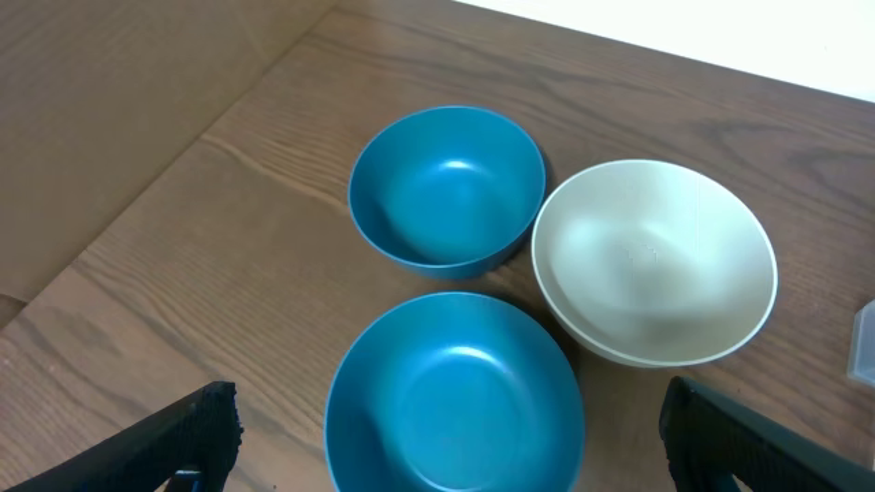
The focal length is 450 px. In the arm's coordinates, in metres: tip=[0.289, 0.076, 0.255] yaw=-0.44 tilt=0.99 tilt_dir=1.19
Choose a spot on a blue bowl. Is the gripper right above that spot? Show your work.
Blue bowl: at (454, 412)
Spot straight below the gripper: (473, 474)
Gap right in the picture ≈ -0.013 m
Gap up in the picture ≈ 0.044 m
Picture right, in the arm's axes = (cos(yaw), sin(yaw)) = (cos(-0.44), sin(-0.44)) = (0.905, -0.426)
Picture up, in the arm's axes = (-sin(yaw), cos(yaw)) = (0.426, 0.905)
Move = gap right × picture right + gap up × picture up = -0.013 × (0.905, -0.426) + 0.044 × (0.426, 0.905) = (0.007, 0.045) m
Goal = tip + move = (0.289, 0.076) + (0.007, 0.045) = (0.296, 0.121) m
Distance to move = √(0.007² + 0.045²) = 0.046 m
Lined up (within 0.02 m)? 0.046 ≥ 0.02, so no
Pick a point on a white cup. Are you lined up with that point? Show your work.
White cup: at (654, 261)
Spot straight below the gripper: (473, 474)
Gap right in the picture ≈ 0.163 m
Gap up in the picture ≈ 0.165 m
Picture right, in the arm's axes = (cos(yaw), sin(yaw)) = (cos(-0.44), sin(-0.44)) = (0.905, -0.426)
Picture up, in the arm's axes = (-sin(yaw), cos(yaw)) = (0.426, 0.905)
Move = gap right × picture right + gap up × picture up = 0.163 × (0.905, -0.426) + 0.165 × (0.426, 0.905) = (0.218, 0.080) m
Goal = tip + move = (0.289, 0.076) + (0.218, 0.080) = (0.507, 0.156) m
Distance to move = √(0.218² + 0.080²) = 0.232 m
Lined up (within 0.02 m)? 0.232 ≥ 0.02, so no
